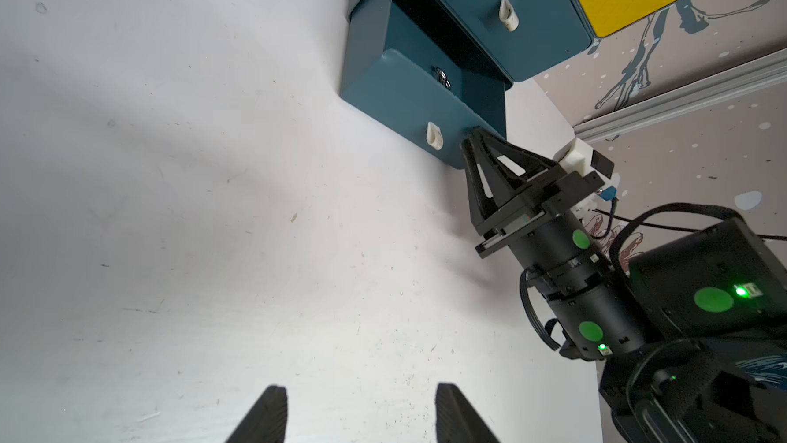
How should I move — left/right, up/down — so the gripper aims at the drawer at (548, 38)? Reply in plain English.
Move the gripper 17.4 centimetres to the right and 11.1 centimetres up.
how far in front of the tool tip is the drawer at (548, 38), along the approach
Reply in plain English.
About 25.8 centimetres, forward only.
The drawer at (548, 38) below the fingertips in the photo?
No.
